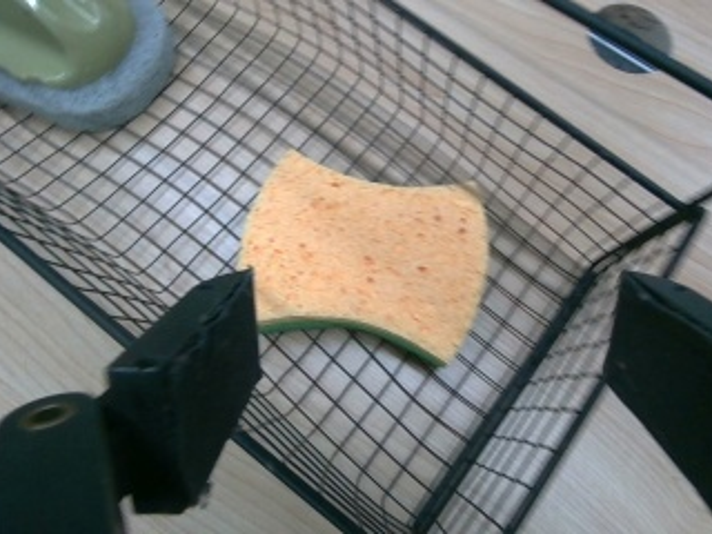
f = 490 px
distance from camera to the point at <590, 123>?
Approximately 24.6 centimetres
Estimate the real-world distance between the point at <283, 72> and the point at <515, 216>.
Approximately 14.1 centimetres
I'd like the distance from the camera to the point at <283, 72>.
Approximately 25.5 centimetres
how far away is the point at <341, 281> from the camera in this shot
Approximately 20.5 centimetres
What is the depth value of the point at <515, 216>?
Approximately 23.1 centimetres
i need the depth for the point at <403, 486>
Approximately 19.6 centimetres
